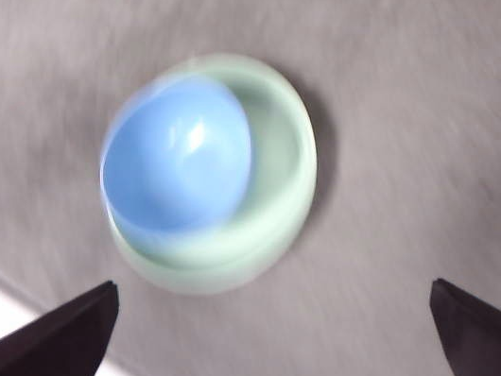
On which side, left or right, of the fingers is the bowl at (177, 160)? left
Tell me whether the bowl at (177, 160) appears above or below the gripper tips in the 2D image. above
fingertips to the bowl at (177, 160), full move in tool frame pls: left: 87 mm, then down: 40 mm, then forward: 262 mm
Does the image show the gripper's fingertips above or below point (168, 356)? above
